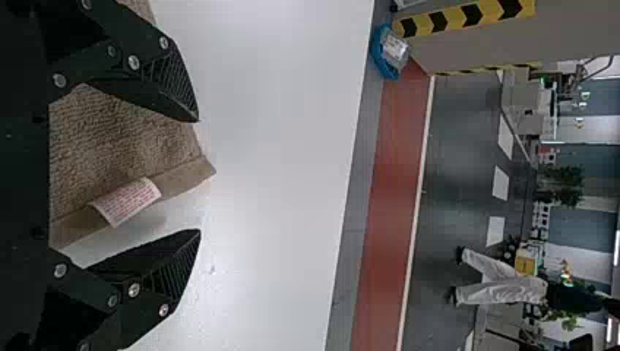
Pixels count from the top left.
How far does the white label extend at its longest?
A: 32 mm
B: 69 mm
Answer:
A
Looking at the picture, what's the actual width of the white label?
Answer:
17 mm
distance camera the white label
A: 179 mm
B: 357 mm
C: 89 mm
D: 45 mm
Answer:
A
